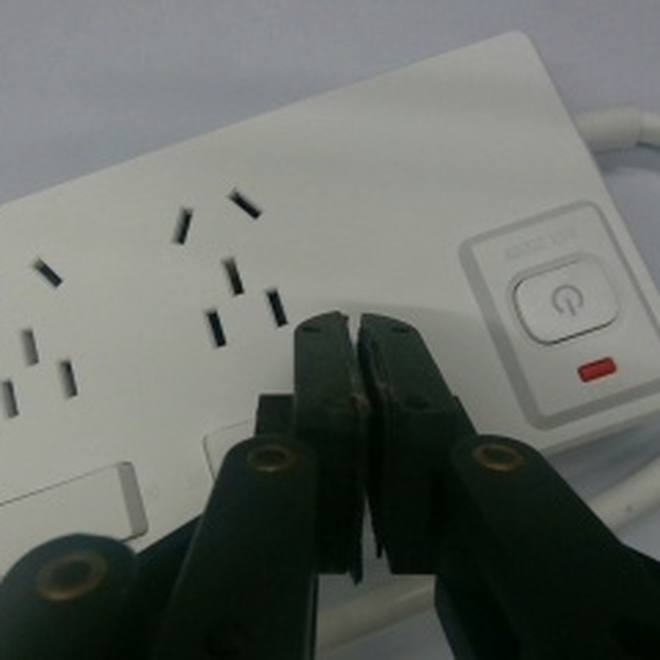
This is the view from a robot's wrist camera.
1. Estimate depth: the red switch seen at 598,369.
10.7 centimetres
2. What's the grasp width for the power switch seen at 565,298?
1.2 centimetres
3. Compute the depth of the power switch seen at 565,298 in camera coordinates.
11.1 centimetres
